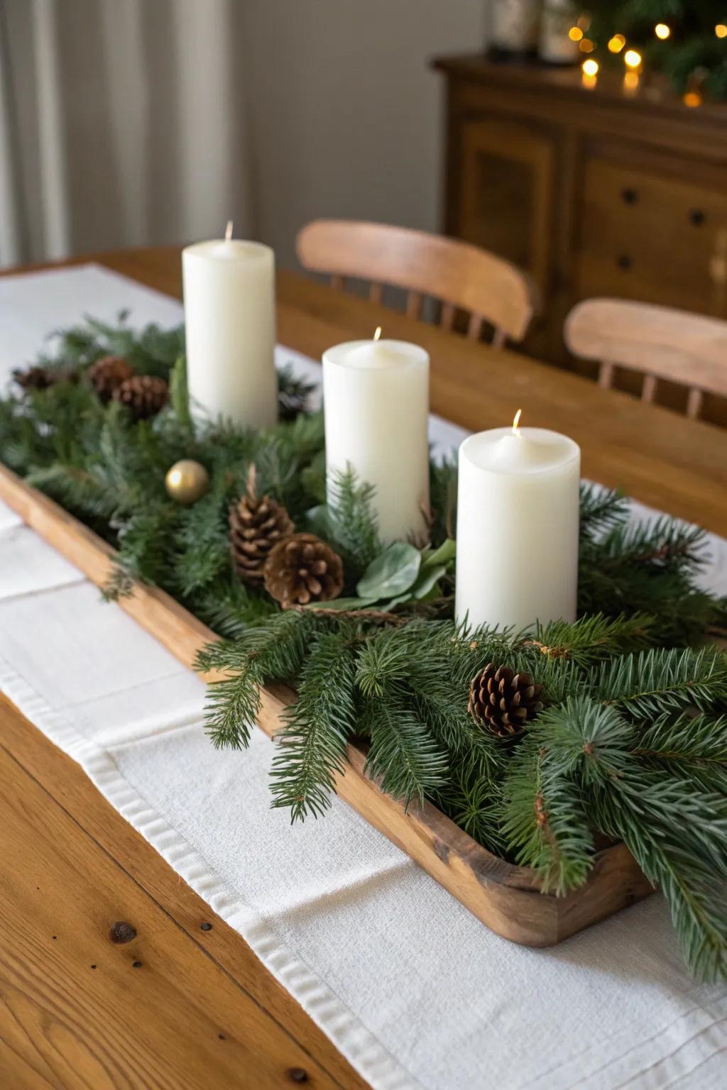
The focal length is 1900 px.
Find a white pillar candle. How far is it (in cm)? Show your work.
Pixel: (517, 526)
Edge pixels: (512, 624), (519, 413)
Size in pixels = √((519 - 512)² + (624 - 413)²) = 211 px
Physical size ≈ 14.5 cm
Depth = focal length × physical size / size in pixels = 1900 × 14.5 / 211 = 130.6 cm
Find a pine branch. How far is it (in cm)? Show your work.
Pixel: (316, 730)
Edge pixels: (294, 819), (340, 632)
Size in pixels = √((340 - 294)² + (819 - 632)²) = 193 px
Physical size ≈ 13.1 cm
Depth = focal length × physical size / size in pixels = 1900 × 13.1 / 193 = 129.0 cm
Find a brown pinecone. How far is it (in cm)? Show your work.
Pixel: (256, 531)
Edge pixels: (248, 582), (254, 467)
Size in pixels = √((254 - 248)² + (582 - 467)²) = 115 px
Physical size ≈ 8.9 cm
Depth = focal length × physical size / size in pixels = 1900 × 8.9 / 115 = 147.0 cm
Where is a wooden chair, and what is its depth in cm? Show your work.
Pixel: (423, 274)
Edge pixels: (299, 235), (534, 309)
Size in pixels = √((534 - 299)² + (309 - 235)²) = 246 px
Physical size ≈ 32.0 cm
Depth = focal length × physical size / size in pixels = 1900 × 32.0 / 246 = 247.2 cm
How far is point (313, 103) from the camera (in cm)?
414.5
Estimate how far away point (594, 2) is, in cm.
356.4
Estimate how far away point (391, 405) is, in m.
1.428
